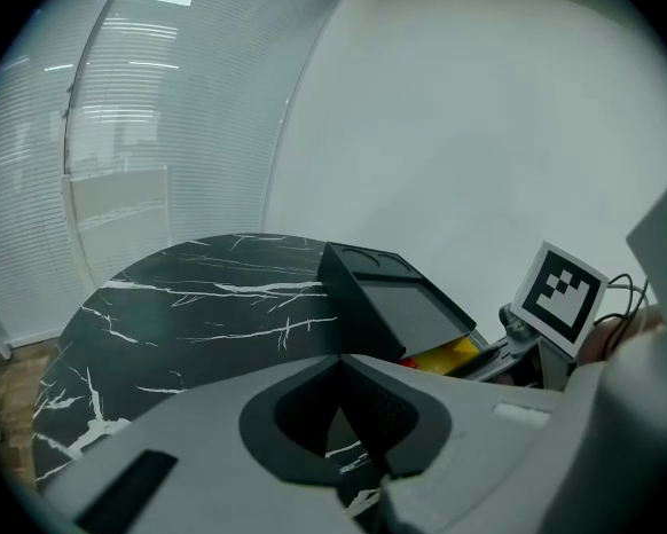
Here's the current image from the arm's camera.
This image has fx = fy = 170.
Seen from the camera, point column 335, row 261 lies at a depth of 30.8 centimeters.
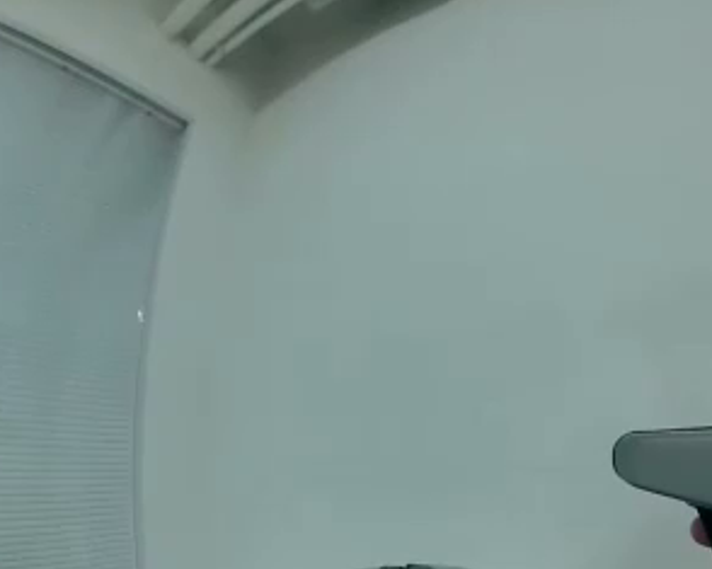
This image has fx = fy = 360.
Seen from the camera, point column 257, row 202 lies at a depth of 147.3 centimeters.
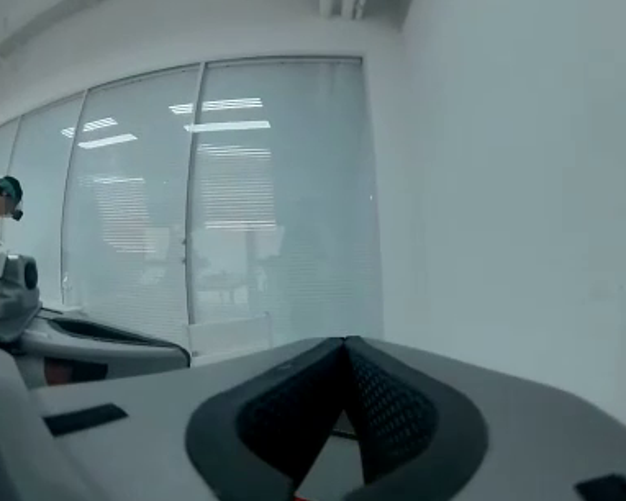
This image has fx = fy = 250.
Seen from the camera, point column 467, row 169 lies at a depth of 79.5 centimeters.
